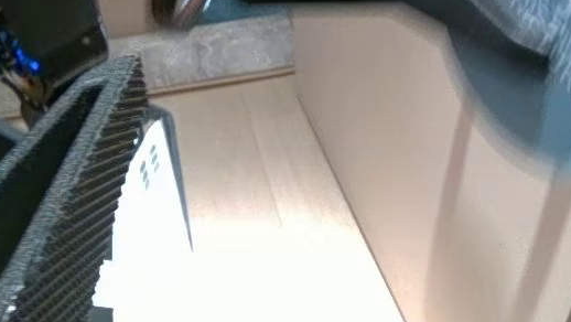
How far apart are the point at (295,271) and the point at (349,102) in real space, point to point?
0.30 m
Find out if the point at (255,116) is farther than 0.9 m from the camera
Yep
please estimate depth for the point at (252,40)
1.34 m
Based on this photo, what's the distance between the point at (255,116) and the point at (252,40)?
0.18 m
How far from the camera would you say the point at (333,142) is?
1.26 m
Any idea how far the point at (299,51) is from the point at (333,142)?
0.21 m
